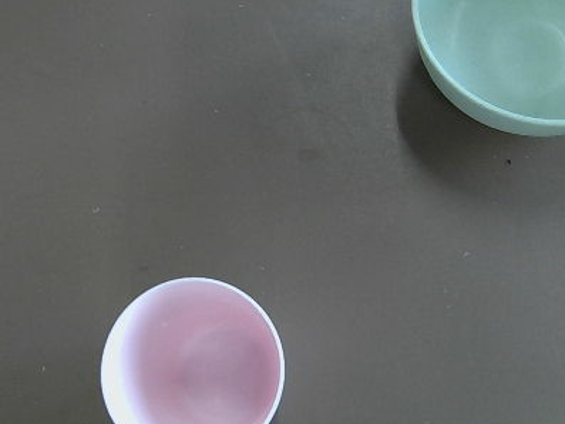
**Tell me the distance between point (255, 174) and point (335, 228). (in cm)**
I'd say 5.6 centimeters.

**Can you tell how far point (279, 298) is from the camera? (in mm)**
359 millimeters.

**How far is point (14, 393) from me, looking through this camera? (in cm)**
It's 35.5 centimeters away.

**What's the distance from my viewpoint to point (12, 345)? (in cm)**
About 36.3 centimeters.

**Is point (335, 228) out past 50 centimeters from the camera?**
No

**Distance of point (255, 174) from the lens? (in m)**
Roughly 0.380 meters.

